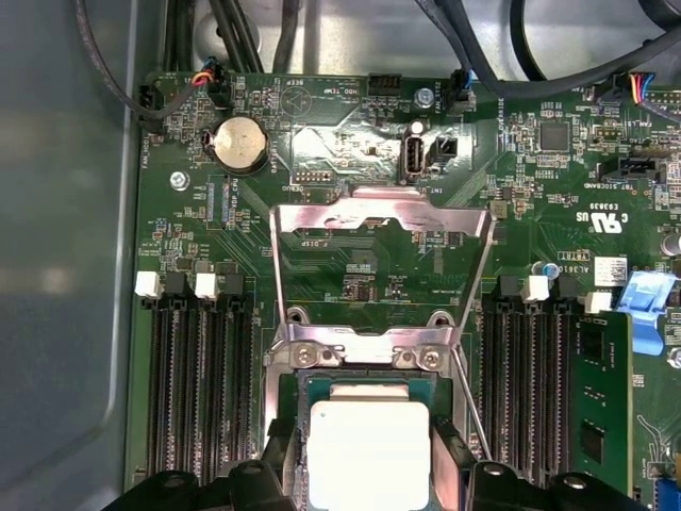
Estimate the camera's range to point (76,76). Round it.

5 inches.

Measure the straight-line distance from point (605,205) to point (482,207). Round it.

2 inches.

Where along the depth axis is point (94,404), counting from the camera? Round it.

6 inches.

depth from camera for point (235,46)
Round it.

7 inches.

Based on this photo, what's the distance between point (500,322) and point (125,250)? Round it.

6 inches.

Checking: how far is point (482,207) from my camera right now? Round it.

6 inches.

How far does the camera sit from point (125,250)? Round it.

6 inches.

